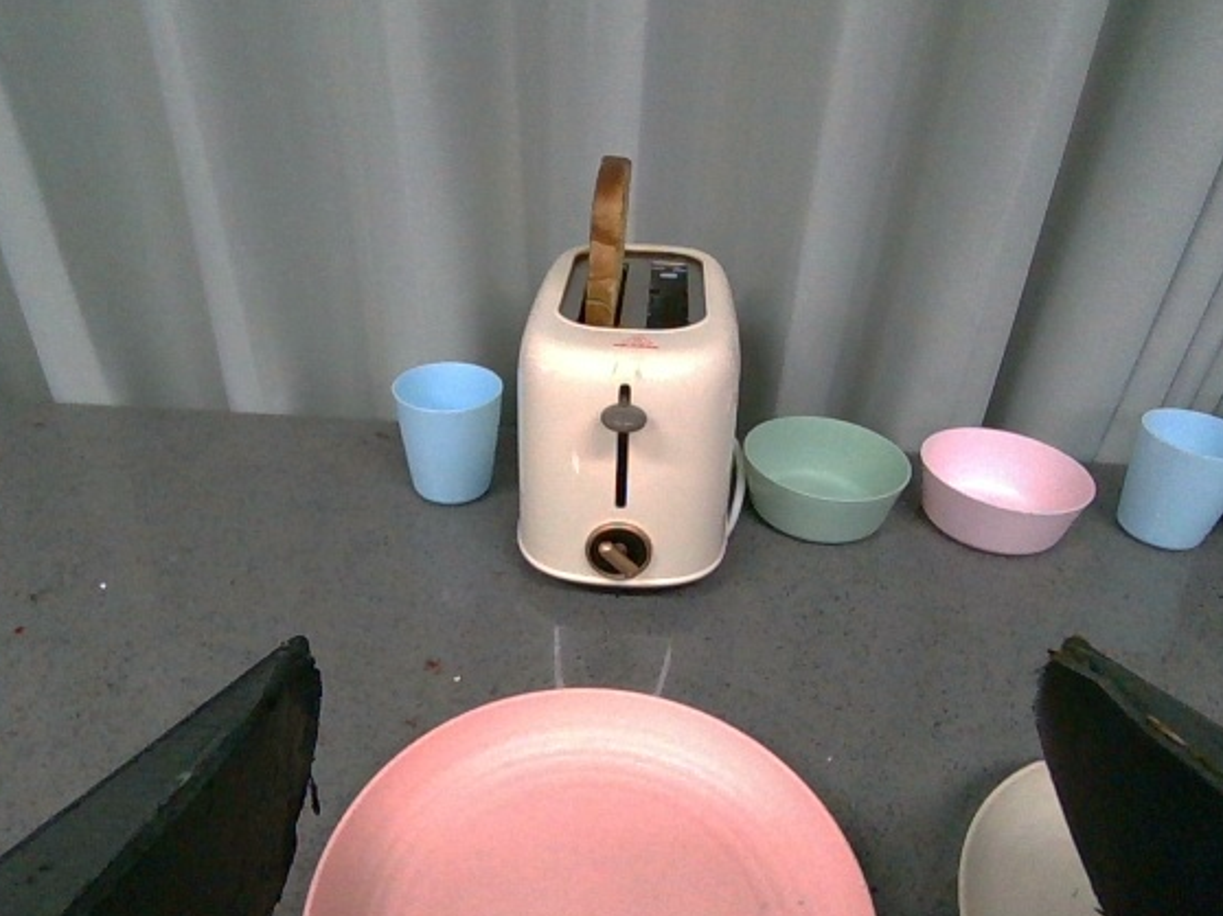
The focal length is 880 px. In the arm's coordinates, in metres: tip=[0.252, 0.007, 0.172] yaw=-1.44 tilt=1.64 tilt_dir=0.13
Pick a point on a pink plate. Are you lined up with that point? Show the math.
Pink plate: at (588, 855)
Spot straight below the gripper: below the image
Gap right in the image ≈ -0.004 m
Gap up in the image ≈ 0.203 m
Image right, in the arm's axes = (cos(yaw), sin(yaw)) = (cos(-1.44), sin(-1.44)) = (0.130, -0.991)
Image up, in the arm's axes = (-sin(yaw), cos(yaw)) = (0.991, 0.130)
Move = gap right * image right + gap up * image up = -0.004 * (0.130, -0.991) + 0.203 * (0.991, 0.130) = (0.201, 0.030) m
New position = tip + move = (0.252, 0.007) + (0.201, 0.030) = (0.453, 0.037) m
Length of the move = sqrt(0.201^2 + 0.030^2) = 0.203 m
Lined up (within 0.02 m)? 0.203 >= 0.02, so no
